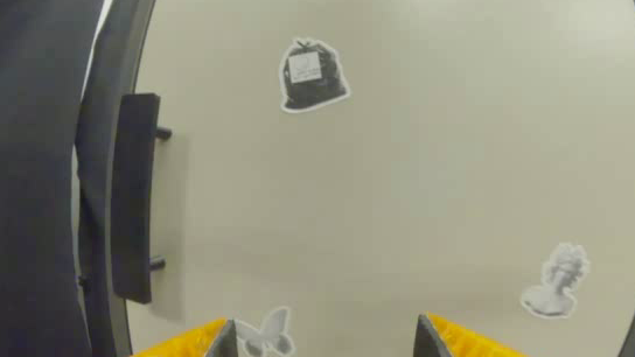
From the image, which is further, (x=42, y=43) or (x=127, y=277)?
(x=42, y=43)

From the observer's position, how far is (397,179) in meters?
0.19

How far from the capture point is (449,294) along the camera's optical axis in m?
0.19

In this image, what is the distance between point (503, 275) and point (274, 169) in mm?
143

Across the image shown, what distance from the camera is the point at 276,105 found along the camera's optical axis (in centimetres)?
20.9

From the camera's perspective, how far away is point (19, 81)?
0.62m

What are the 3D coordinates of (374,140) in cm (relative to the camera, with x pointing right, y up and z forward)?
(3.0, 2.3, 19.6)

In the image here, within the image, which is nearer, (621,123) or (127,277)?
(621,123)

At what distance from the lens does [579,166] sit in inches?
6.65

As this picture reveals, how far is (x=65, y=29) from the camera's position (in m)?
0.72

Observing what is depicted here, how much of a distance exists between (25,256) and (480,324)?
2.861 ft

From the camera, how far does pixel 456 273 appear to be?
18.5 centimetres

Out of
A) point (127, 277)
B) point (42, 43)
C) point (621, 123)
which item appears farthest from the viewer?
point (42, 43)

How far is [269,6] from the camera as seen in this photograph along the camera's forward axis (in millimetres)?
213

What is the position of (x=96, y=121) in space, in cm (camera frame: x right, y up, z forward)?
(-52.9, 15.4, 77.9)

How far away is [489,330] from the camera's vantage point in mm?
179

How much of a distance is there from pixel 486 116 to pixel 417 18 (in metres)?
0.07

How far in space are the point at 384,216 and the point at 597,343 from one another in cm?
16.4

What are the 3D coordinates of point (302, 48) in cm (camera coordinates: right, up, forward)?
(-0.8, 8.6, 20.6)

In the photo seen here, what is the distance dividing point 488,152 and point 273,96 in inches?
4.87

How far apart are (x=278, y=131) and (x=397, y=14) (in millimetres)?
104

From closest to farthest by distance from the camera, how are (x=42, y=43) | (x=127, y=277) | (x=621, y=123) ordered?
(x=621, y=123), (x=127, y=277), (x=42, y=43)
